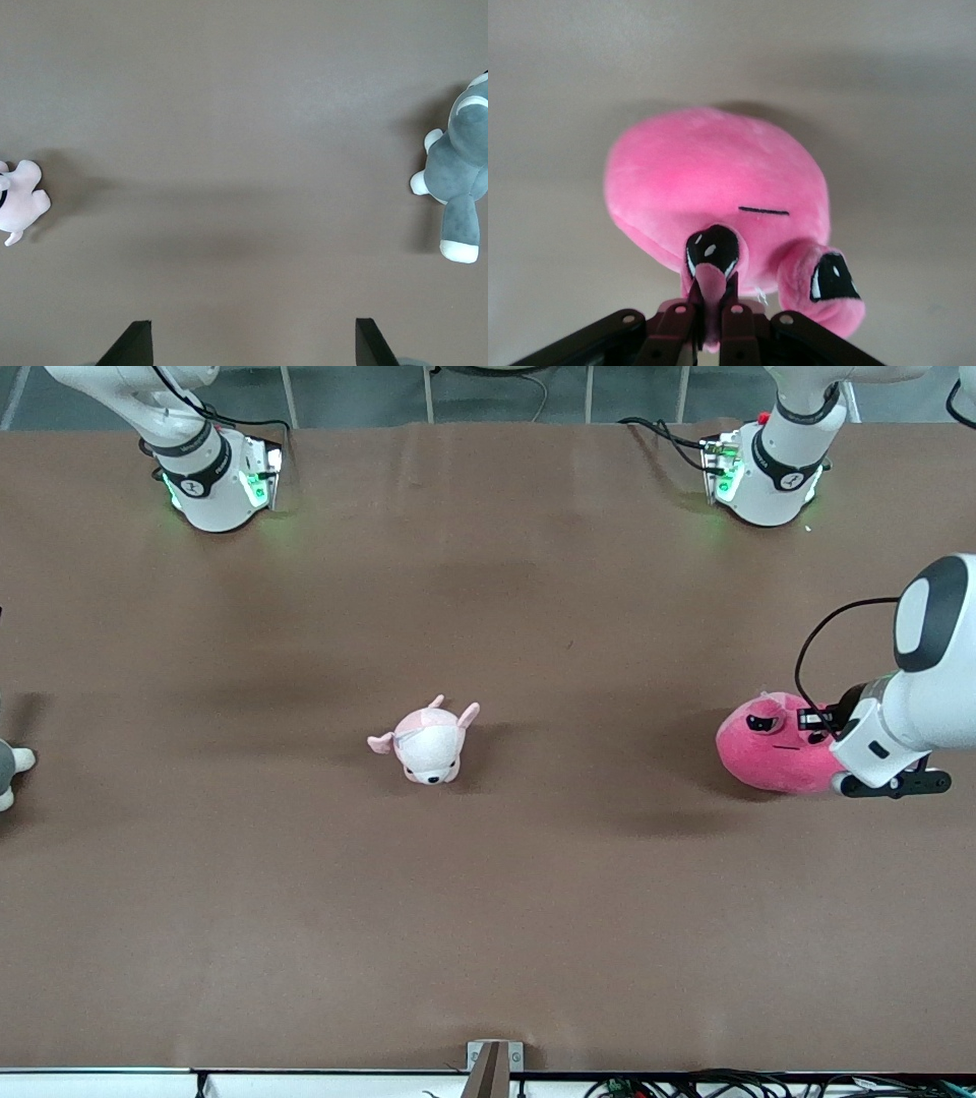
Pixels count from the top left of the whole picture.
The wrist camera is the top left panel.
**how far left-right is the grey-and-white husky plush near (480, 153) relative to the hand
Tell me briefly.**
Roughly 28.7 cm right.

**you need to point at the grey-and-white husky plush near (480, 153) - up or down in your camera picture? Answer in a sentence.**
Shift up, then it points at the grey-and-white husky plush near (480, 153).

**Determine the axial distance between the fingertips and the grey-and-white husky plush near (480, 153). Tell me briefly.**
Approximately 30.5 cm.

